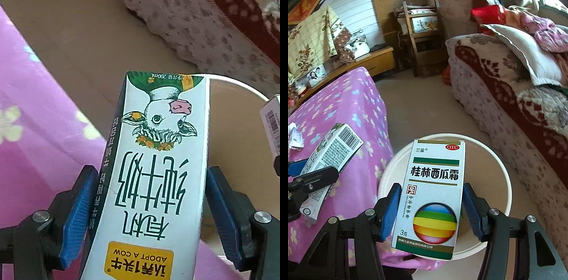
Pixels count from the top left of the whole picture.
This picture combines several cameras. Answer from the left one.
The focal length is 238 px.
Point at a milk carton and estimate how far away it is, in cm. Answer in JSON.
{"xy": [151, 179], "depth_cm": 9.7}
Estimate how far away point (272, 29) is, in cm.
47.1
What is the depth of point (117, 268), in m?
0.079
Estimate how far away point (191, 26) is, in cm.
70.0
